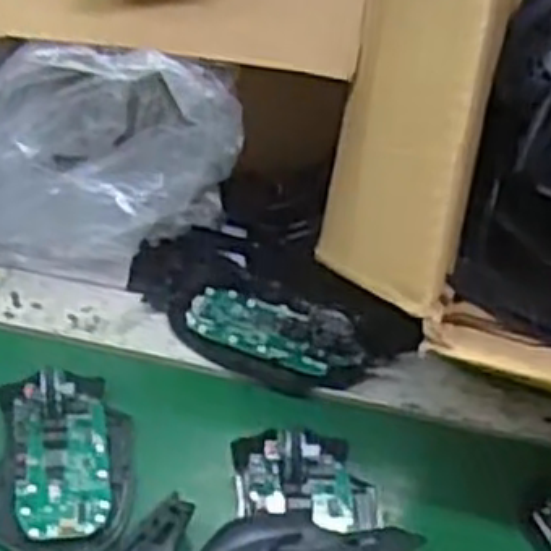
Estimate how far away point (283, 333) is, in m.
0.572
